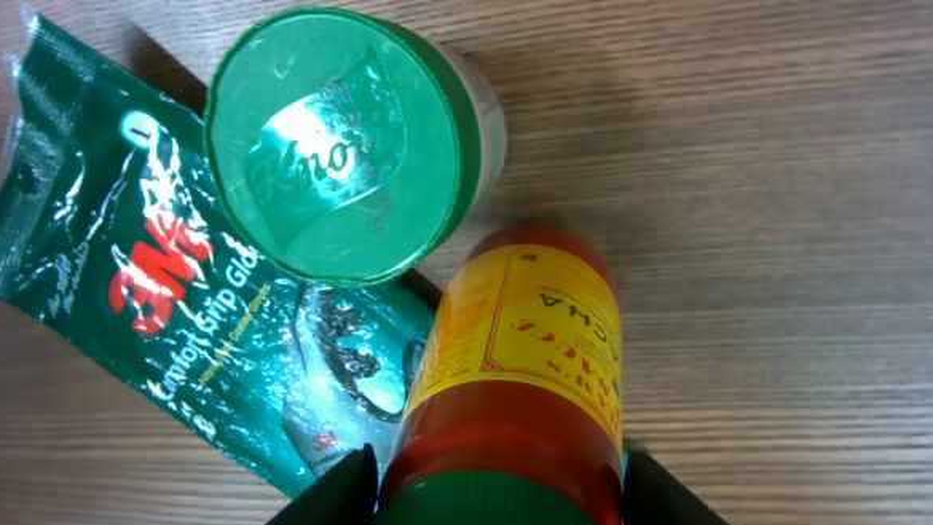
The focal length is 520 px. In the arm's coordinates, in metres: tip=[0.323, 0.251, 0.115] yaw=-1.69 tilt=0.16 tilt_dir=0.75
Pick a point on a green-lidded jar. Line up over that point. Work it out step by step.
Green-lidded jar: at (337, 146)
Going straight down, the gripper lands at: (539, 273)
Gap right in the image: about -0.046 m
Gap up in the image: about 0.056 m
Image right, in the arm's axes = (cos(yaw), sin(yaw)) = (cos(-1.69), sin(-1.69)) = (-0.119, -0.993)
Image up, in the arm's axes = (-sin(yaw), cos(yaw)) = (0.993, -0.119)
Move = gap right * image right + gap up * image up = -0.046 * (-0.119, -0.993) + 0.056 * (0.993, -0.119) = (0.061, 0.039) m
Target = tip + move = (0.323, 0.251) + (0.061, 0.039) = (0.384, 0.290) m
Distance to move = sqrt(0.061^2 + 0.039^2) = 0.072 m
Already lined up (within 0.02 m)? 0.072 >= 0.02, so no
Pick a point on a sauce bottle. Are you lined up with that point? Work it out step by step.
Sauce bottle: at (520, 342)
Going straight down, the gripper lands at: (539, 273)
Gap right in the image: about 0.003 m
Gap up in the image: about 0.020 m (measured parallel to the ground, though from here the point appears below the landing spot)
Image right, in the arm's axes = (cos(yaw), sin(yaw)) = (cos(-1.69), sin(-1.69)) = (-0.119, -0.993)
Image up, in the arm's axes = (-sin(yaw), cos(yaw)) = (0.993, -0.119)
Move = gap right * image right + gap up * image up = 0.003 * (-0.119, -0.993) + 0.020 * (0.993, -0.119) = (0.020, -0.005) m
Target = tip + move = (0.323, 0.251) + (0.020, -0.005) = (0.343, 0.246) m
Distance to move = sqrt(0.020^2 + (-0.005)^2) = 0.021 m
Lined up (within 0.02 m)? 0.021 >= 0.02, so no
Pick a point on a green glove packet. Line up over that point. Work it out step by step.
Green glove packet: at (139, 303)
Going straight down, the gripper lands at: (539, 273)
Gap right in the image: about -0.177 m
Gap up in the image: about -0.018 m
Image right, in the arm's axes = (cos(yaw), sin(yaw)) = (cos(-1.69), sin(-1.69)) = (-0.119, -0.993)
Image up, in the arm's axes = (-sin(yaw), cos(yaw)) = (0.993, -0.119)
Move = gap right * image right + gap up * image up = -0.177 * (-0.119, -0.993) + (-0.018) * (0.993, -0.119) = (0.003, 0.178) m
Target = tip + move = (0.323, 0.251) + (0.003, 0.178) = (0.326, 0.429) m
Distance to move = sqrt(0.003^2 + 0.178^2) = 0.178 m
Already lined up (within 0.02 m)? 0.178 >= 0.02, so no
